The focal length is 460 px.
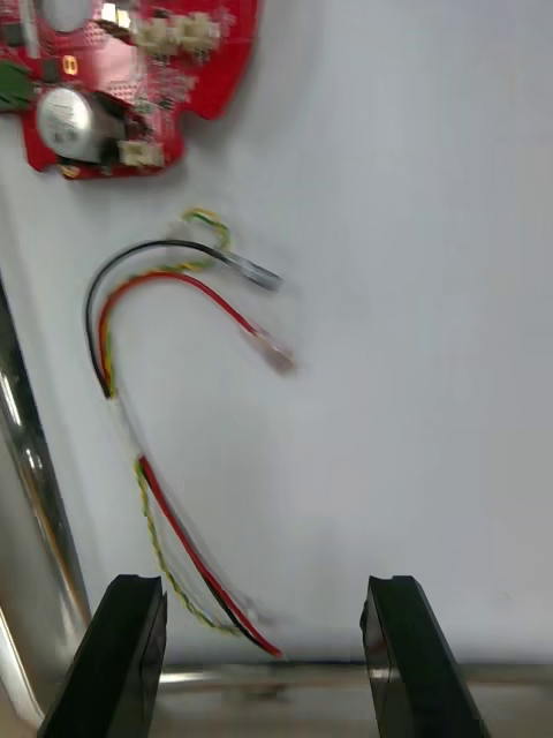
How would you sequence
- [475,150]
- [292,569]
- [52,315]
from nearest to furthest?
[475,150]
[52,315]
[292,569]

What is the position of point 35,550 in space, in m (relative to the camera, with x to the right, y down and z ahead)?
(-0.085, 0.067, 0.166)

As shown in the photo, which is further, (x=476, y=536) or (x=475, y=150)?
(x=476, y=536)

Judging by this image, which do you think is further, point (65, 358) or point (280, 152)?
point (65, 358)

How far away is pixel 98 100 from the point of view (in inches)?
4.53

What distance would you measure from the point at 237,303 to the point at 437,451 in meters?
0.09

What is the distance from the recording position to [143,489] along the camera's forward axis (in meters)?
0.17

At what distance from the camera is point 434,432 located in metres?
0.16

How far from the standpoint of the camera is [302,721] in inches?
6.94

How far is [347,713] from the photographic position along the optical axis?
0.18 metres

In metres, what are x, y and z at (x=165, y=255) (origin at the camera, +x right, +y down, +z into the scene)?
(-0.032, -0.036, 0.143)

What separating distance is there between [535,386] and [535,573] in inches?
2.99

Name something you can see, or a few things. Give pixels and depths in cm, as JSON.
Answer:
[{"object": "board", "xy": [127, 81], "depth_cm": 12.0}]

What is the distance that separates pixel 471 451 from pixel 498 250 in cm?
6.8

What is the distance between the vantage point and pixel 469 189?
13.2 centimetres

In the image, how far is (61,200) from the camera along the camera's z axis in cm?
14.1

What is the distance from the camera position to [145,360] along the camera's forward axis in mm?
154

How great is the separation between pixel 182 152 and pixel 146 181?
19 millimetres
